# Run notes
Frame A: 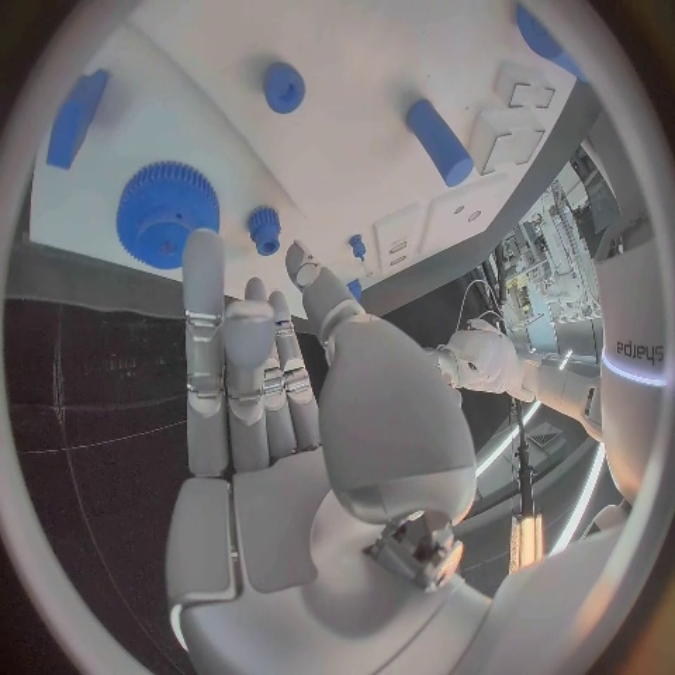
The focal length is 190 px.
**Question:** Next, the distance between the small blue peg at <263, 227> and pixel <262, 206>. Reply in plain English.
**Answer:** Measured in 3D, the distance from the small blue peg at <263, 227> to pixel <262, 206> is 0.5 inches.

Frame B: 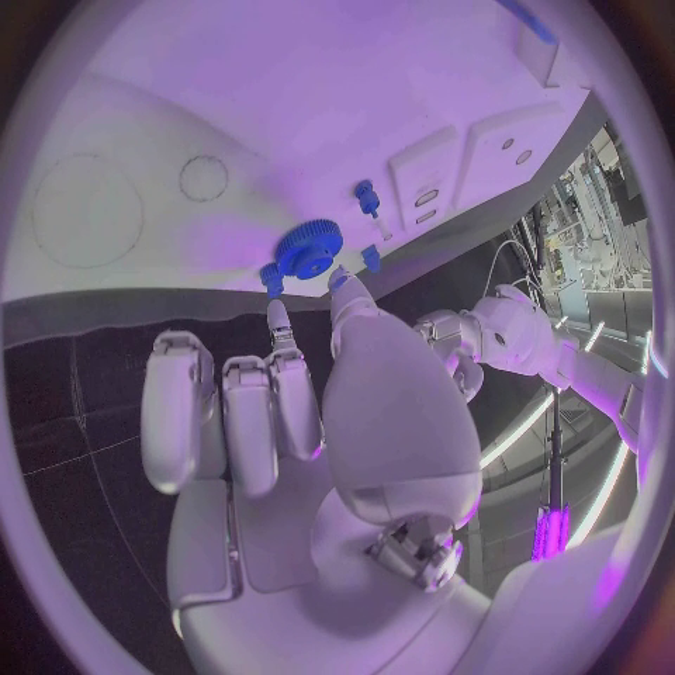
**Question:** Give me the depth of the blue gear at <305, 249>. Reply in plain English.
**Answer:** Looking through the camera, the blue gear at <305, 249> is about 5.6 inches away.

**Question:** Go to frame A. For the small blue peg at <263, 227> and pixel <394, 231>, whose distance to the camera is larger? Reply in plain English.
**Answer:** Measured from the camera, the farther of the small blue peg at <263, 227> and pixel <394, 231> is pixel <394, 231>.

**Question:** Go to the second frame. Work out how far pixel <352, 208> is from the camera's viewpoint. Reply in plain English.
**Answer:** Pixel <352, 208> appears at a camera distance of 5.5 inches.

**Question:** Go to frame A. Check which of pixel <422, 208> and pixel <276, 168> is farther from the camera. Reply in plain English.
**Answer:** Looking at pixel <422, 208> and pixel <276, 168>, the one further back is pixel <422, 208>.

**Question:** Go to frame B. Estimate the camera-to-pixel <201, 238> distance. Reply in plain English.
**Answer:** Pixel <201, 238> is at a depth of 3.8 inches.

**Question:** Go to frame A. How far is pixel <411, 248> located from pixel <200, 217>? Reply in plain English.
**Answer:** The 3D distance between pixel <411, 248> and pixel <200, 217> comes to 9.6 inches.

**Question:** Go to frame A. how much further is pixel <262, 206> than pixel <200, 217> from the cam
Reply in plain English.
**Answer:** Along the optical axis, pixel <262, 206> is offset behind pixel <200, 217> by 1.3 inches.

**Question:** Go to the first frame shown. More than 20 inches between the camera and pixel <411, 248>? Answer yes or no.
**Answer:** no

